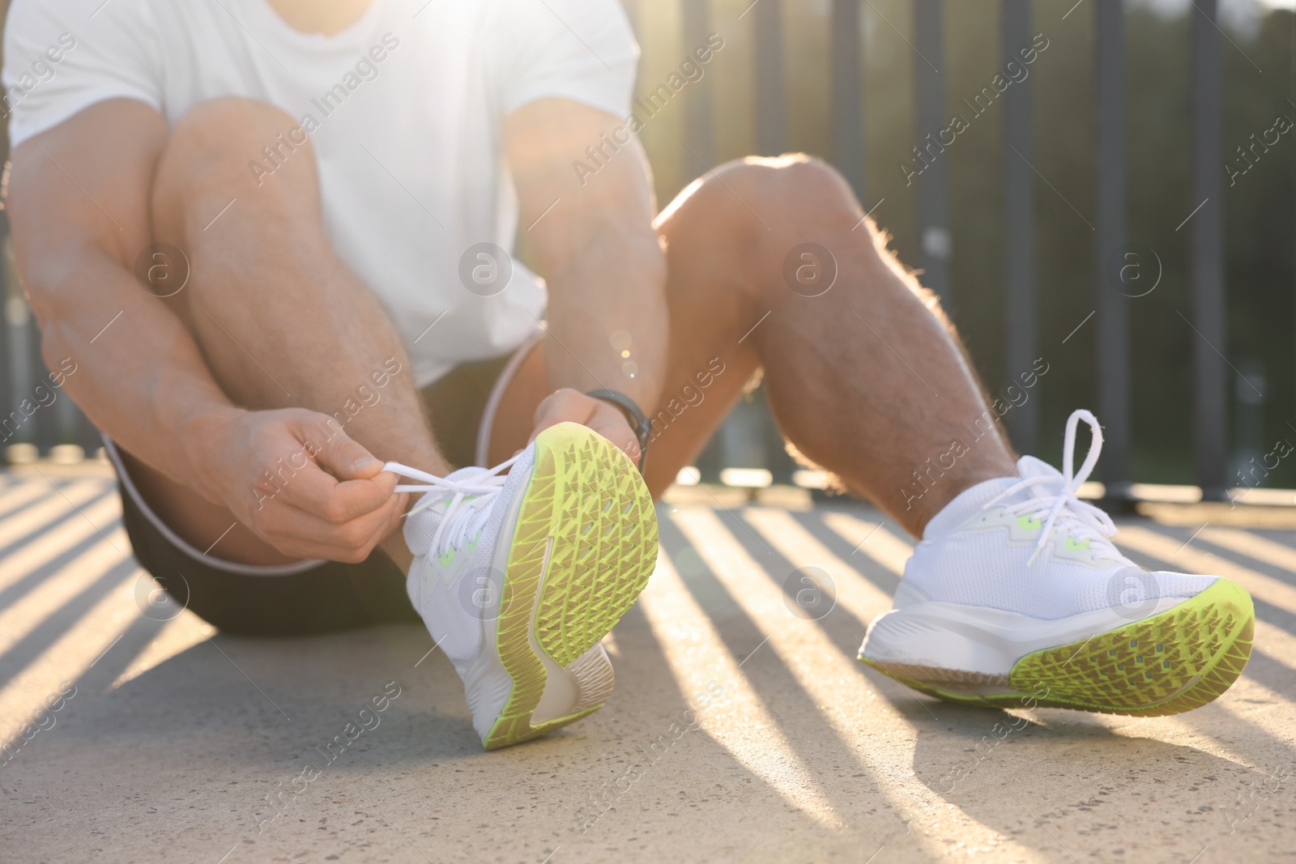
- What's the spatial distance between the white shoelace located at (1066, 496) and the white sneaker located at (1054, 605)?
- about 0.11 m
- How far into the scene is the white sneaker located at (1054, 605), counting from the camera?
- about 1.17 m
